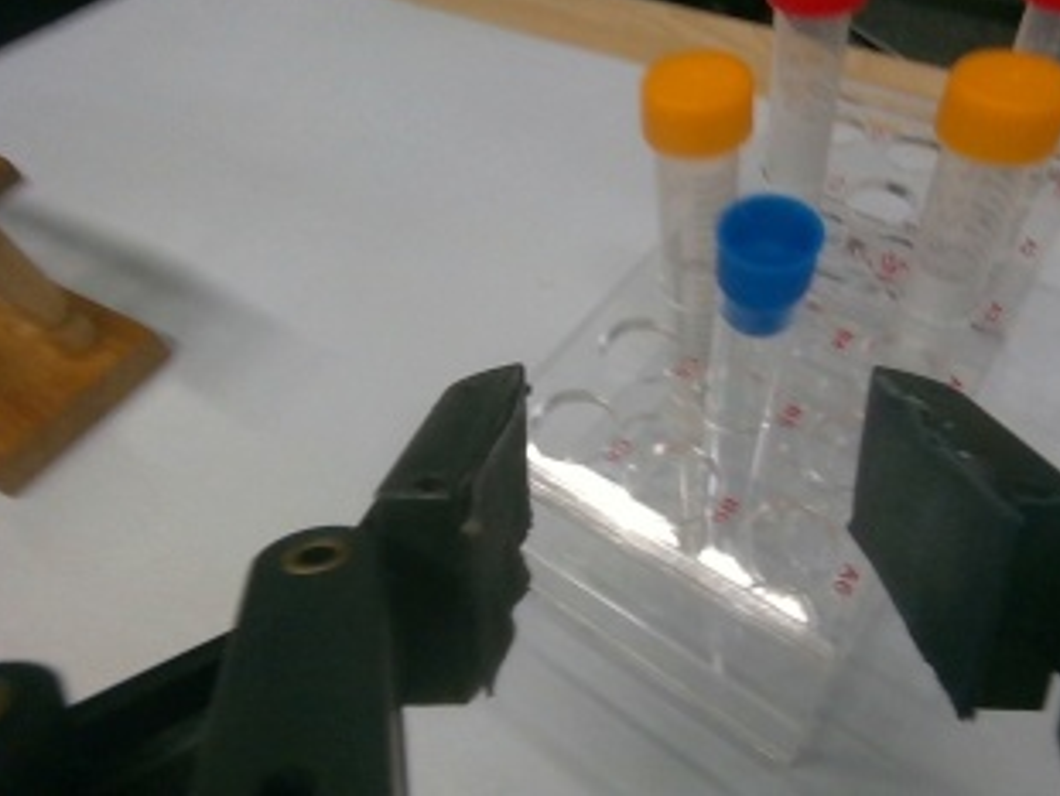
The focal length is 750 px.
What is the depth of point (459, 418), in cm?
8.7
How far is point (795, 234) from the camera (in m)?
0.11
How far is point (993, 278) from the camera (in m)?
0.17
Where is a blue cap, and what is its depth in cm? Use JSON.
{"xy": [771, 223], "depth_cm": 11.5}
